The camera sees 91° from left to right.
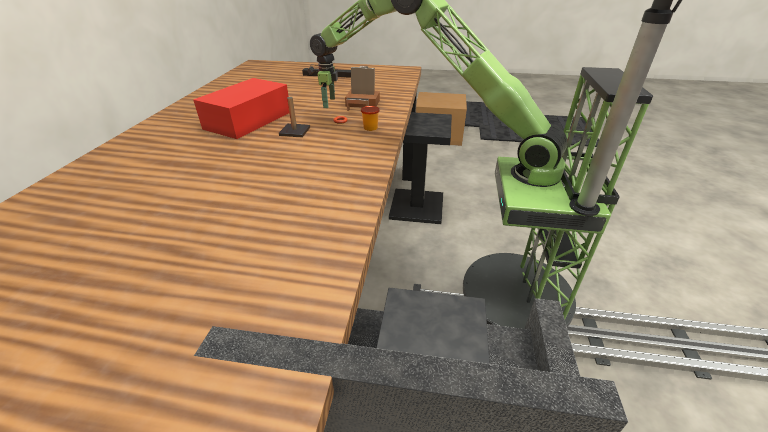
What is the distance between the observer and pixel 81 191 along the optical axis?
1301 millimetres

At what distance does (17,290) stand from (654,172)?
3.833 metres

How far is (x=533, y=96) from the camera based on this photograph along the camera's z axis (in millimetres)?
4573

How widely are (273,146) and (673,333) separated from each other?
206.8cm

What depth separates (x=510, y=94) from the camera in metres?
1.223

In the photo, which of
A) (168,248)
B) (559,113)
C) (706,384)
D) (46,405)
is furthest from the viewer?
(559,113)

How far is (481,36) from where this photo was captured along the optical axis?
5.173 meters

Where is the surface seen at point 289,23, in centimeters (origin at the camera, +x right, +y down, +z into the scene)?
(-122.8, -250.2, 489.0)

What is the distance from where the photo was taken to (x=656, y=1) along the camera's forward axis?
858mm

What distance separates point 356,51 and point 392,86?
375.6 cm

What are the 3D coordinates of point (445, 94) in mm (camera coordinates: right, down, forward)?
(588, -1161, 3594)

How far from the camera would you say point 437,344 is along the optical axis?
1024mm

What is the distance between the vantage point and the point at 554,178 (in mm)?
1288

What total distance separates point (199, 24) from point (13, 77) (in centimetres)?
162.9

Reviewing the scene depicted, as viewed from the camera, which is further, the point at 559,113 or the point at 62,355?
the point at 559,113

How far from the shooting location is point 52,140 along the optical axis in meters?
2.034

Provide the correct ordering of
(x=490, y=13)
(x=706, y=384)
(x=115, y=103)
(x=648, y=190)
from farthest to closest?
(x=490, y=13), (x=648, y=190), (x=115, y=103), (x=706, y=384)

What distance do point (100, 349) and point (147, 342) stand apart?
0.305 ft

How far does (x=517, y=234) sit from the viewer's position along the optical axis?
2.444 m

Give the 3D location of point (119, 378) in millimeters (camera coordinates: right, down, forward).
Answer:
(-524, 322, 746)

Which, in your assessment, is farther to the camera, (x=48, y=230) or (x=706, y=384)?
(x=706, y=384)

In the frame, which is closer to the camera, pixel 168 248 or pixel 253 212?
pixel 168 248

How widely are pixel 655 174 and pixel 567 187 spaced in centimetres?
239.4
